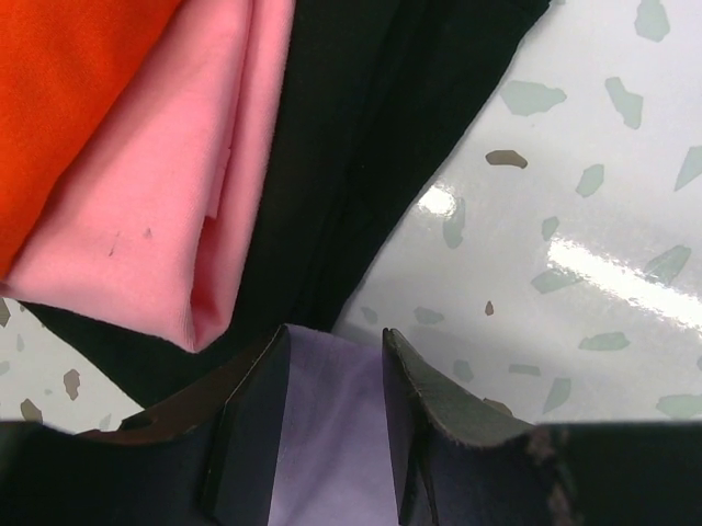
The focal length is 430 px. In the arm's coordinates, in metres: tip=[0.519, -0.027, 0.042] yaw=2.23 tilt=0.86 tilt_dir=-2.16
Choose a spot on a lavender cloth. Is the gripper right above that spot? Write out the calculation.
Lavender cloth: at (335, 470)
Where the gripper would land: (358, 324)
Error right in the image ≈ -0.009 m
Error up in the image ≈ -0.062 m
Image right, in the arm's axes = (cos(yaw), sin(yaw)) = (cos(2.23), sin(2.23)) = (-0.612, 0.790)
Image up, in the arm's axes = (-sin(yaw), cos(yaw)) = (-0.790, -0.612)
Move = error right × image right + error up × image up = -0.009 × (-0.612, 0.790) + (-0.062) × (-0.790, -0.612) = (0.054, 0.031) m
Goal = tip + move = (0.519, -0.027) + (0.054, 0.031) = (0.573, 0.004) m
Distance to move = √(0.054² + 0.031²) = 0.062 m
Lined up (within 0.02 m)? 0.062 ≥ 0.02, so no
